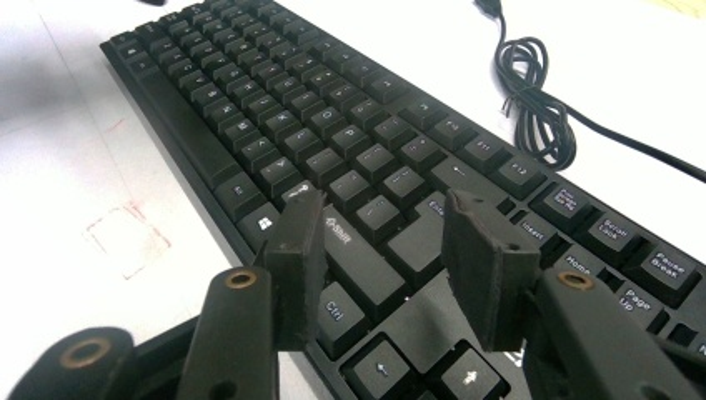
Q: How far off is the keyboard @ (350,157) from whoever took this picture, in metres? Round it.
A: 0.17 metres
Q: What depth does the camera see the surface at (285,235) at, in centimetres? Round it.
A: 8 centimetres
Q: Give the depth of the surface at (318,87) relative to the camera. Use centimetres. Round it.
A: 20 centimetres
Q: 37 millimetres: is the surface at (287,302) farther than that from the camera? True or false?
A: true
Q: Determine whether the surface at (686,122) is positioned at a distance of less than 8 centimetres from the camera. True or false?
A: false
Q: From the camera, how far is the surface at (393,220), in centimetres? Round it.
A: 15 centimetres
